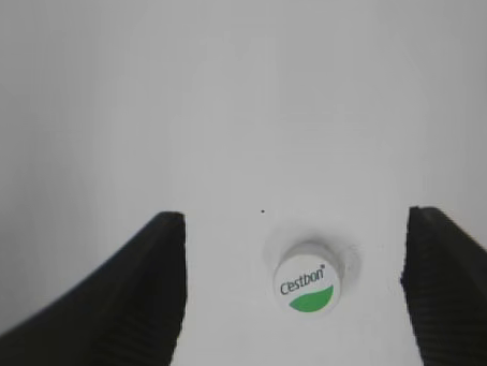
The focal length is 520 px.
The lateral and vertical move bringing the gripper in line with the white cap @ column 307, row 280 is 1 centimeter to the right and 8 centimeters down.
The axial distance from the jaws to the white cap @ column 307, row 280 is 9 centimeters.
